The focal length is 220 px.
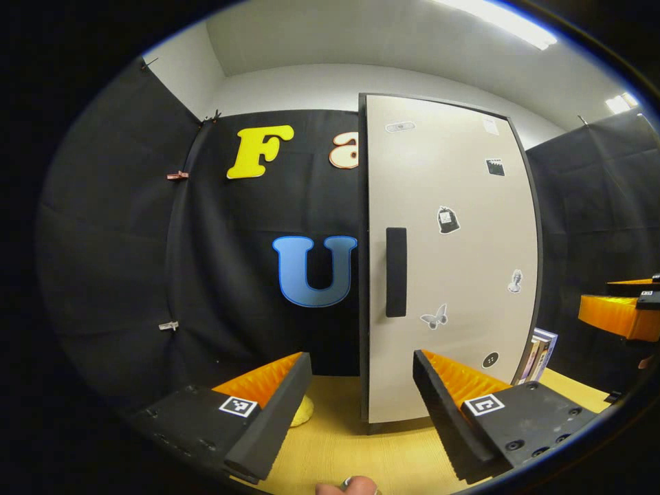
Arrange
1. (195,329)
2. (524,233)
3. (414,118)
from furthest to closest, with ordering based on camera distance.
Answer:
1. (195,329)
2. (414,118)
3. (524,233)

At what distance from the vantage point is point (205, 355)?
2.471 ft

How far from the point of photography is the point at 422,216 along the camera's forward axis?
32.3cm

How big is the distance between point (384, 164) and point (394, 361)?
38.8 centimetres

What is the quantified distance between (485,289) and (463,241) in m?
0.105

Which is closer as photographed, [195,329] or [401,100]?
[401,100]

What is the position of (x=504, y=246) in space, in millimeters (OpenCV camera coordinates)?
(301, -3, 295)

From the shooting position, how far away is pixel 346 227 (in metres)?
0.791

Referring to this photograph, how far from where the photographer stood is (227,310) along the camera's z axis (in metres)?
0.777

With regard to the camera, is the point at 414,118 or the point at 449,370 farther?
the point at 414,118

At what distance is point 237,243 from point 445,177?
0.740m

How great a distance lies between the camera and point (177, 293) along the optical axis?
2.389ft

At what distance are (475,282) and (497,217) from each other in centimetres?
13.7

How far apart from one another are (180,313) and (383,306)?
2.787ft

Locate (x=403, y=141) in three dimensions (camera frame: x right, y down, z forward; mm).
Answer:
(124, -218, 335)

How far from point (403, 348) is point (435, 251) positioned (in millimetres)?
195

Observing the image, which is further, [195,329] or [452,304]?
[195,329]

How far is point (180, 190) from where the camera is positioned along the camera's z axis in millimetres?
768

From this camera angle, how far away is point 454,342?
1.002 ft

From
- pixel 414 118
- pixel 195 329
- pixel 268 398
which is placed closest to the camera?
pixel 268 398

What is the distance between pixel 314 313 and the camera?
76.5cm

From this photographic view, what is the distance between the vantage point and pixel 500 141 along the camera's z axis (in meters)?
0.296

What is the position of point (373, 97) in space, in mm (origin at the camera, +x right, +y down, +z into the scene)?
(77, -358, 354)
